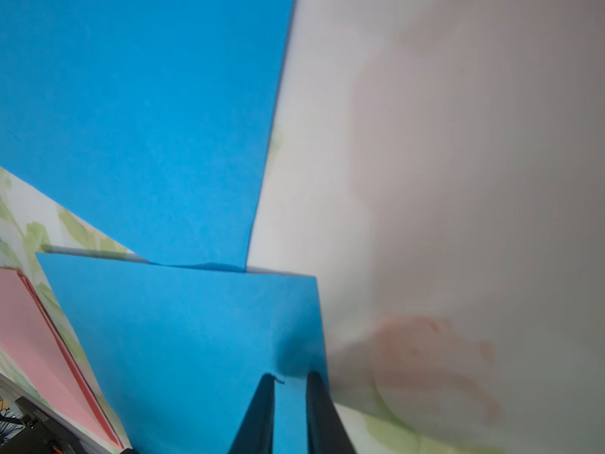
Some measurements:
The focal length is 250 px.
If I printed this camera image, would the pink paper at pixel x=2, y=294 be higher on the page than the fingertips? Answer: Yes.
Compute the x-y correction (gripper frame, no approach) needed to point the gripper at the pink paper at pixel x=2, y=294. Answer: The alignment correction needed for the pink paper at pixel x=2, y=294 in the gripper's frame is 27.2 cm left and 6.3 cm down.
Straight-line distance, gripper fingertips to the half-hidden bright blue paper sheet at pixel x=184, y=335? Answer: It's 6.0 cm.
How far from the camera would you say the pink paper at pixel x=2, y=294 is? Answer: It's 23.7 cm away.
